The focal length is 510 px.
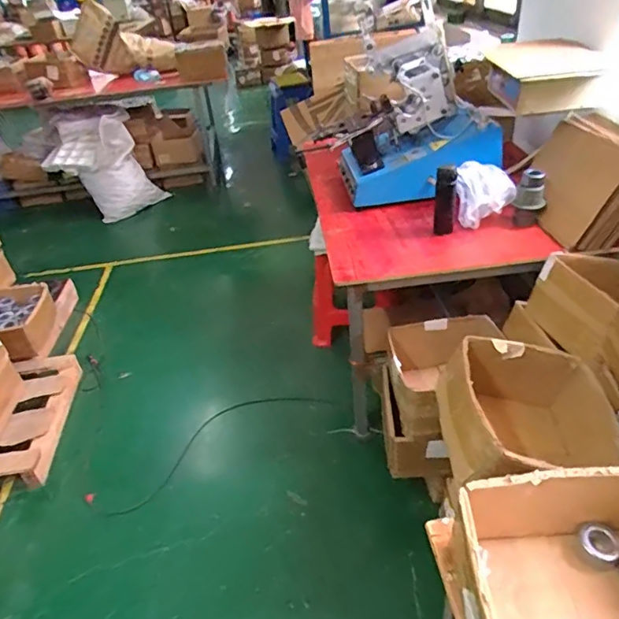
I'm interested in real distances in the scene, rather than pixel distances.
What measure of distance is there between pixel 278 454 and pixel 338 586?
1.711 ft

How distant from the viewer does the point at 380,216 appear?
5.801 ft

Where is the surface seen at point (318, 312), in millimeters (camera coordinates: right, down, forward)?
(41, 12, 2302)

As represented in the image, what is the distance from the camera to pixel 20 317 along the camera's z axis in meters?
2.210

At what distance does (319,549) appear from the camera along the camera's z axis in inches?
60.57

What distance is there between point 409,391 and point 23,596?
125.3 centimetres

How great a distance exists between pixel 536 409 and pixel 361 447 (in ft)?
2.402

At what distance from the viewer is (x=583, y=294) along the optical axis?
1.369m

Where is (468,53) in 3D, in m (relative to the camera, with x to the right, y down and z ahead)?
(0.660, -1.066, 2.133)

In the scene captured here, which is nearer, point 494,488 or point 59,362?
point 494,488

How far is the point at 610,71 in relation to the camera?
1503 mm

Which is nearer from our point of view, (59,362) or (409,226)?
(409,226)

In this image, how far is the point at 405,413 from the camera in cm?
139.1

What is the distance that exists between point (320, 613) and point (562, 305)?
1.074 meters

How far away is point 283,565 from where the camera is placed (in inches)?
59.84

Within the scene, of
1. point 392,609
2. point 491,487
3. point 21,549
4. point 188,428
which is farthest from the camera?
point 188,428

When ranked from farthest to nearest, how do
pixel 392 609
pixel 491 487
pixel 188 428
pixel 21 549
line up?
pixel 188 428, pixel 21 549, pixel 392 609, pixel 491 487

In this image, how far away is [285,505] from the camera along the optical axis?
1684mm

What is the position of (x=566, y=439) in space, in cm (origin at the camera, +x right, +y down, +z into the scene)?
(58.9, 29.9, 117.5)

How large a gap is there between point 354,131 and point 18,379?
1.602m

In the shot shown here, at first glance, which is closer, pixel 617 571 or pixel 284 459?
pixel 617 571

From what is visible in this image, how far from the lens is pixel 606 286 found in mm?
1340

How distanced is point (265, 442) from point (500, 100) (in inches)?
57.87
